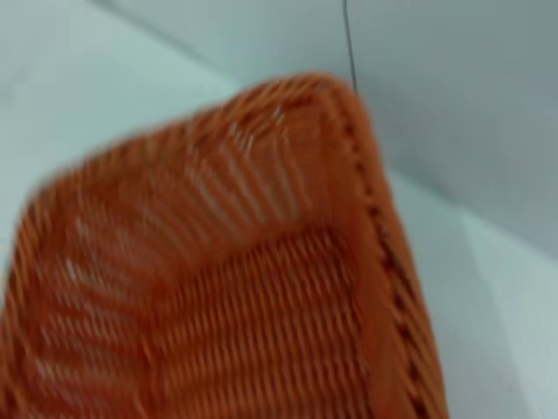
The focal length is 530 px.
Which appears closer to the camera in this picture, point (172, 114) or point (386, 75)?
point (386, 75)

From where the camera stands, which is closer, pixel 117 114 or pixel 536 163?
pixel 536 163

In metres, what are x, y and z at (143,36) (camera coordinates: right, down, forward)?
(-0.121, -0.150, 0.457)

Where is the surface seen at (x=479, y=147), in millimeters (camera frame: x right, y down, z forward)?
(101, -33, 276)

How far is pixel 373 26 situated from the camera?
0.261 meters

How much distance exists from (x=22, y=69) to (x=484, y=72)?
39.9cm

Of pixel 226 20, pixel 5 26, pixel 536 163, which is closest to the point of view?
pixel 536 163

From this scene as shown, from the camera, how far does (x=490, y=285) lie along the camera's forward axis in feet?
1.010

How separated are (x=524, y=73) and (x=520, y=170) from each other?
63mm

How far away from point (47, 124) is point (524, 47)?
0.359 metres

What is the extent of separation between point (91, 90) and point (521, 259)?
1.137 feet

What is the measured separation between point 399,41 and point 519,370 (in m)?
0.182

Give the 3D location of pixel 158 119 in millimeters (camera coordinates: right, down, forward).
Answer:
(-97, -70, 407)

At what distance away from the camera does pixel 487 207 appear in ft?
1.025

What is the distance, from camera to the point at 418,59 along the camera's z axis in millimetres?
257

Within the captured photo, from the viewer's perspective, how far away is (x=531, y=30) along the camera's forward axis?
20.2cm

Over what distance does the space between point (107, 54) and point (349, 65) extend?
0.249m

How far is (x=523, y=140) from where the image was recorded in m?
0.251

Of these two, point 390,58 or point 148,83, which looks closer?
point 390,58

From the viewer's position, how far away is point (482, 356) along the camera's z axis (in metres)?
0.291

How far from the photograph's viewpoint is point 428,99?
27.5 cm

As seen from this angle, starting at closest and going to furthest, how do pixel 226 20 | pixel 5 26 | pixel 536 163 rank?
pixel 536 163
pixel 226 20
pixel 5 26

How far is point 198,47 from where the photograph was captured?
414mm
